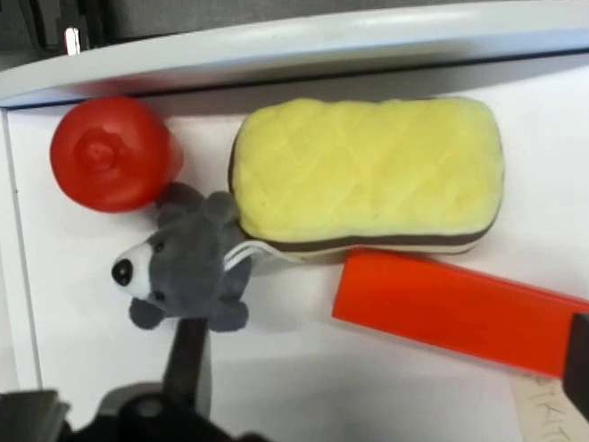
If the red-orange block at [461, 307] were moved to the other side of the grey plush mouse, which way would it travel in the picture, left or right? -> left
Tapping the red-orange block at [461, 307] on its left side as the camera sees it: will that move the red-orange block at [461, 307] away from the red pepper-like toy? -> yes
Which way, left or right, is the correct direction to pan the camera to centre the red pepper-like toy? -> left
